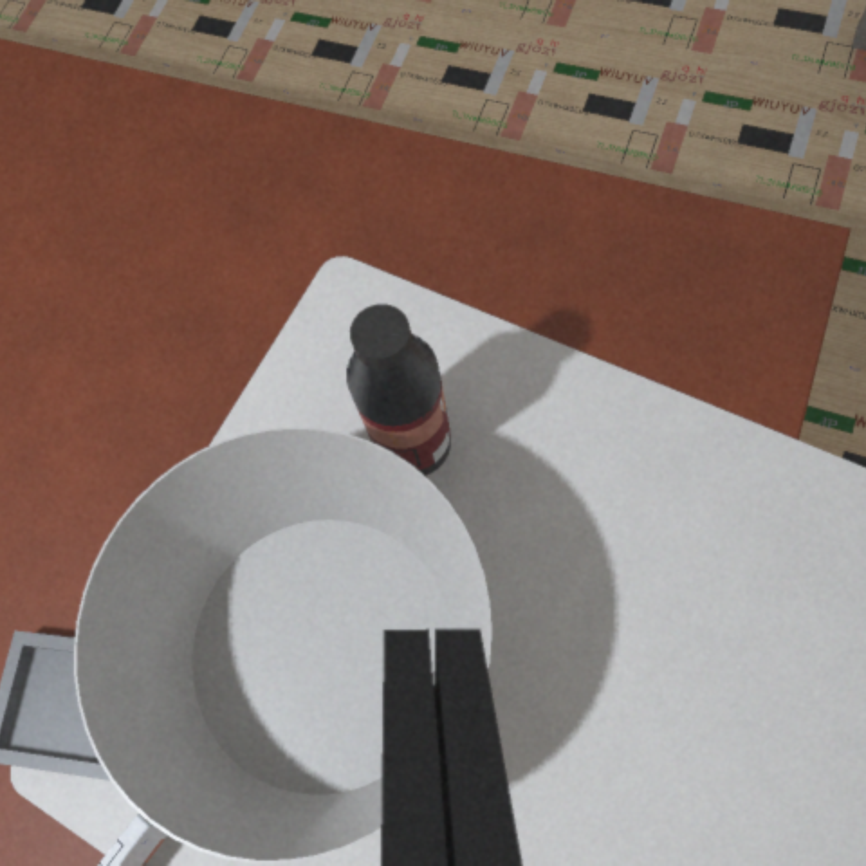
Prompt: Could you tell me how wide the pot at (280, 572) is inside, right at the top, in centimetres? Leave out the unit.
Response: 20.8

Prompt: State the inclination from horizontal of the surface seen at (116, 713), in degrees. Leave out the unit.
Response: 79

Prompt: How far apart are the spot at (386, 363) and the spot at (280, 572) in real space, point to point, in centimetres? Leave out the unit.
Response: 18.6

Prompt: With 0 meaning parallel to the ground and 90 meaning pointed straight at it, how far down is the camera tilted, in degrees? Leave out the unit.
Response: 69

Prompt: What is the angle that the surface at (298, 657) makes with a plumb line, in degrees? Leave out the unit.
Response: 90

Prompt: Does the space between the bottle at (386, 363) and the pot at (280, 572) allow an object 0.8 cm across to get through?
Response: Yes.

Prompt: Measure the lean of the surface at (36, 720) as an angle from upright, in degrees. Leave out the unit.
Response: 90

